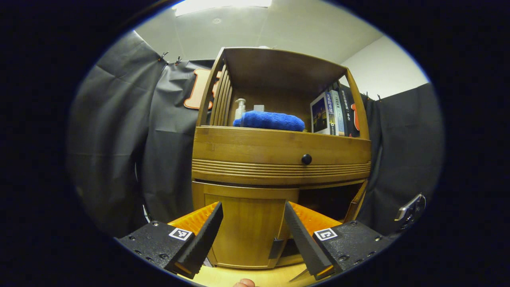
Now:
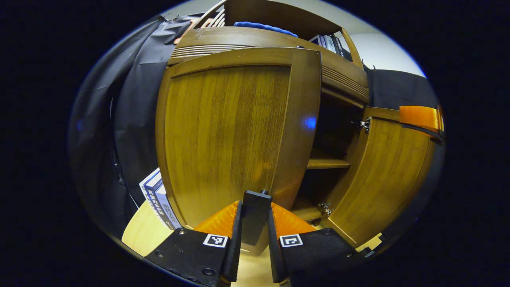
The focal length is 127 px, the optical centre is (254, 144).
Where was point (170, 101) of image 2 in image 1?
hidden
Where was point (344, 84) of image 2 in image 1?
[346, 173]
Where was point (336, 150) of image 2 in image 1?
[341, 213]
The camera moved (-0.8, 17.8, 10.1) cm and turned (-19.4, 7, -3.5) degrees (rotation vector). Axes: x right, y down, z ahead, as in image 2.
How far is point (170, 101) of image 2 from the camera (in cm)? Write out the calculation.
In image 1: hidden, so can't triangulate
Depth ≈ 17.4 cm
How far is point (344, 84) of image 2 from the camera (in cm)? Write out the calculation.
In image 1: (346, 173)
Lens distortion: too large to triangulate
Depth ≈ 23.0 cm
